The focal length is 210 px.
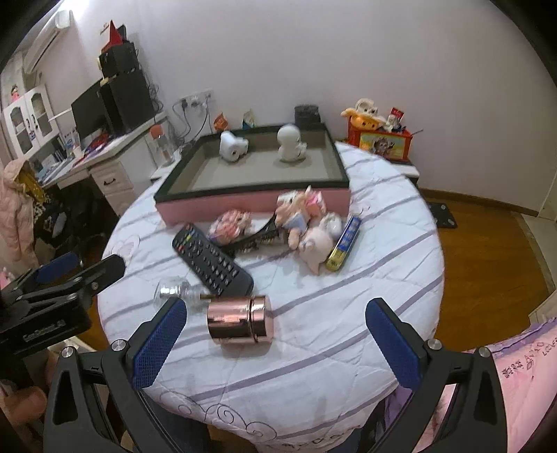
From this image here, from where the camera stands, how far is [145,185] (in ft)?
3.43

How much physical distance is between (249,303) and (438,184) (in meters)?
1.69

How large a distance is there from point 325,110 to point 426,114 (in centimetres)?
64.9

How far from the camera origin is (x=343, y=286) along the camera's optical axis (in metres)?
0.21

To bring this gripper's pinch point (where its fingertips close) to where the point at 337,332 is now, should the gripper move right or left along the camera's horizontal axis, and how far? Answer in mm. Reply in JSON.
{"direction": "right", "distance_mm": 58}

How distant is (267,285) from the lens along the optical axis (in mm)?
229

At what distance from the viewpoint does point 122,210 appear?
1.08 metres

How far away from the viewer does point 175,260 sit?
10.52 inches

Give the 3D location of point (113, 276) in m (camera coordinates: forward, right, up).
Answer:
(0.119, -0.113, -0.026)

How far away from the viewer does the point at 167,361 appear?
0.17m

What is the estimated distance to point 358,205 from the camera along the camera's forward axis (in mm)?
295

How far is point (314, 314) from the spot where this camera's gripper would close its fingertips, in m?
0.09

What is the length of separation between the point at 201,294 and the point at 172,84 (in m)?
1.38

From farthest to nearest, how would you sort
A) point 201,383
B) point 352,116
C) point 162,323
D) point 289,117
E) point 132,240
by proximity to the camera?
point 289,117, point 352,116, point 132,240, point 201,383, point 162,323

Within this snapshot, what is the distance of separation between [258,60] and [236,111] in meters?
0.35

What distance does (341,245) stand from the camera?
0.23 meters

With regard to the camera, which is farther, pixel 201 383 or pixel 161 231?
pixel 161 231

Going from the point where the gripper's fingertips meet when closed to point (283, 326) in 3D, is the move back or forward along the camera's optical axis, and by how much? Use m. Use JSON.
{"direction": "forward", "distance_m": 0.065}

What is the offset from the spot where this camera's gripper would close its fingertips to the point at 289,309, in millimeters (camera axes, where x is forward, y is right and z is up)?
(76, 14, -33)

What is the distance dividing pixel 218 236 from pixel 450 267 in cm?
128.8

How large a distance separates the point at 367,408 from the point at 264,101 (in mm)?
1318

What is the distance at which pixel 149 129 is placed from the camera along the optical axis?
99.9cm

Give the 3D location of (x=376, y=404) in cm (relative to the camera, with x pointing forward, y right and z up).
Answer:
(14.1, 9.7, -15.6)

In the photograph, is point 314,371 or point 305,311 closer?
point 314,371

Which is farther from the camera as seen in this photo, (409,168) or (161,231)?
(409,168)

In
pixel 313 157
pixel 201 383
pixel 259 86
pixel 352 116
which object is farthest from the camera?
pixel 259 86

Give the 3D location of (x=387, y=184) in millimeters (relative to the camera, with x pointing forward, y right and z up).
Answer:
(319, 191, 92)
